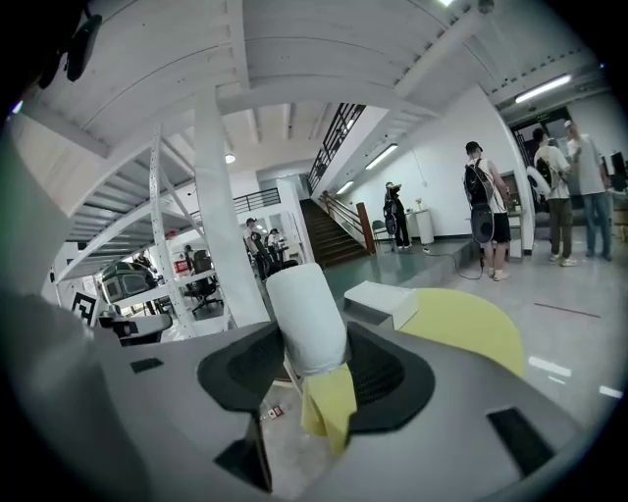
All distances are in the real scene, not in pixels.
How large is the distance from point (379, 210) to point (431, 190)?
1.955 metres

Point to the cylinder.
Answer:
[309, 317]

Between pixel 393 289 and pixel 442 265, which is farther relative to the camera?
pixel 442 265

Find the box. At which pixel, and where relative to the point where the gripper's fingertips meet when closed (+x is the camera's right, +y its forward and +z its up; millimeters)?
(378, 299), offset (225, 383, -132)

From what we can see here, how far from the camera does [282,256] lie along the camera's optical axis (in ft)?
7.940

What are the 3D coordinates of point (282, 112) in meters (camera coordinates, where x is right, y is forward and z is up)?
(-1.486, 4.844, 5.750)

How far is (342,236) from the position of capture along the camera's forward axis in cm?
416.0

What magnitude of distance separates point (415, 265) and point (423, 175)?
225.4cm

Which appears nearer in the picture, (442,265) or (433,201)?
(442,265)

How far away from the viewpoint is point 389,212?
120.61 inches

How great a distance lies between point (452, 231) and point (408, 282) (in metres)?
2.131

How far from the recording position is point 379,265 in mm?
2443

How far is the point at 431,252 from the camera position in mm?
2172

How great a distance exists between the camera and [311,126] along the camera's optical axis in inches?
242.94

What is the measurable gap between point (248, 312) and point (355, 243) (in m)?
3.294

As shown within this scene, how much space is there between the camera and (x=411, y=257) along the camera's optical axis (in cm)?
231.0

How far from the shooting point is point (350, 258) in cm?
347.4

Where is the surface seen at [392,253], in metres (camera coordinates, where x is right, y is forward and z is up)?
(1.592, 2.943, -0.119)

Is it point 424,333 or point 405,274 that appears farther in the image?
point 405,274
